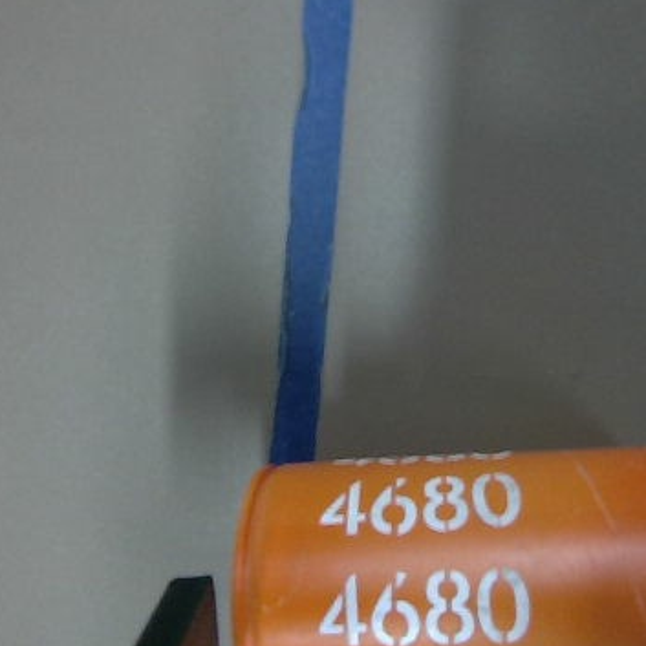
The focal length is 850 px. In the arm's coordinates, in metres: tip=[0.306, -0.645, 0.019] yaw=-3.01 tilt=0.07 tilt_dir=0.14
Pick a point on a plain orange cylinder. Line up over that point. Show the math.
Plain orange cylinder: pixel (463, 582)
Spot straight below the gripper: (467, 592)
Error right in the image ≈ 0.000 m
Error up in the image ≈ 0.012 m
Image right, in the arm's axes = (cos(yaw), sin(yaw)) = (cos(-3.01), sin(-3.01)) = (-0.991, -0.131)
Image up, in the arm's axes = (-sin(yaw), cos(yaw)) = (0.131, -0.991)
Move = error right × image right + error up × image up = 0.000 × (-0.991, -0.131) + 0.012 × (0.131, -0.991) = (0.002, -0.012) m
New position = tip + move = (0.306, -0.645) + (0.002, -0.012) = (0.308, -0.657) m
Length of the move = √(0.002² + (-0.012)²) = 0.012 m
Lined up before moving (within 0.02 m)? 0.012 < 0.02, so yes
